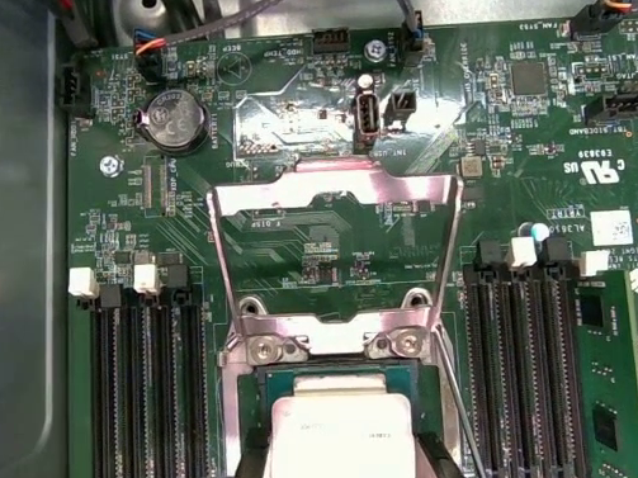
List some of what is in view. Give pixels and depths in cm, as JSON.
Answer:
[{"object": "coin battery", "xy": [173, 119], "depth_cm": 16.8}, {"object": "cpu cover", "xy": [330, 189], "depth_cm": 12.1}]

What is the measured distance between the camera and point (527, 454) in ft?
0.531

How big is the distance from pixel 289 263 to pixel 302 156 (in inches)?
1.46

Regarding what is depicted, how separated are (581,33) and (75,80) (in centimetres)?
17.6

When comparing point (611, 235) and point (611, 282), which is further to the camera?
point (611, 235)

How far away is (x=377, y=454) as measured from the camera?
138mm

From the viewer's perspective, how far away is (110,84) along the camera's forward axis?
175 millimetres

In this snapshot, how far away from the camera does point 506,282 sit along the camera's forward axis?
163 mm

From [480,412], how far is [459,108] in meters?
0.102

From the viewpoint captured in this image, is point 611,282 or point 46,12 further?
point 46,12

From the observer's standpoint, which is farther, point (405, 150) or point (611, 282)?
point (405, 150)

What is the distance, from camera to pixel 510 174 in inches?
6.80

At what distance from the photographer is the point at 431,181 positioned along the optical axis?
0.400 feet

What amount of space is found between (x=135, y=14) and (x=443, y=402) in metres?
0.184

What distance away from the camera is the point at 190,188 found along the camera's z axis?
0.172 m

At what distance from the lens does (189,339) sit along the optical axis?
165 mm

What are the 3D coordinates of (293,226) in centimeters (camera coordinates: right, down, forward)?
(-0.9, -0.4, 17.1)

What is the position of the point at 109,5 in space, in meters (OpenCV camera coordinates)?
(-0.084, -0.094, 0.194)
